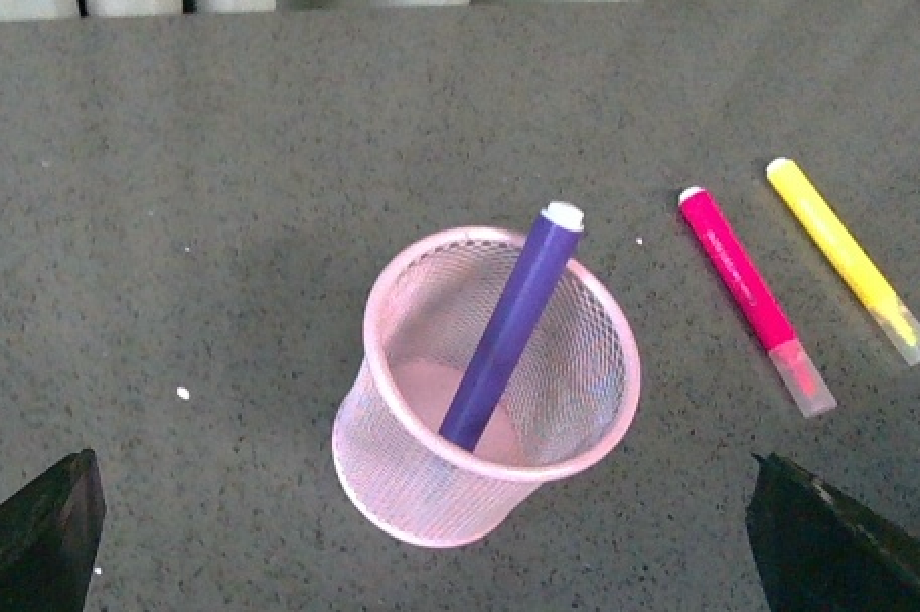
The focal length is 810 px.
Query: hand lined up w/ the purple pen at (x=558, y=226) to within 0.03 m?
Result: No.
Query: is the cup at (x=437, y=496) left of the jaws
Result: No.
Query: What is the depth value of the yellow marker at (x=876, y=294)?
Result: 0.420 m.
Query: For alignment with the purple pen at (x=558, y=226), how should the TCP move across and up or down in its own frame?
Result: Right by 0.058 m, down by 0.033 m.
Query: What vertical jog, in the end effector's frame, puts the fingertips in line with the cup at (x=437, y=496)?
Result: Down by 0.111 m.
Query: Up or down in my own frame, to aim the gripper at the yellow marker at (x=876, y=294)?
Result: Down.
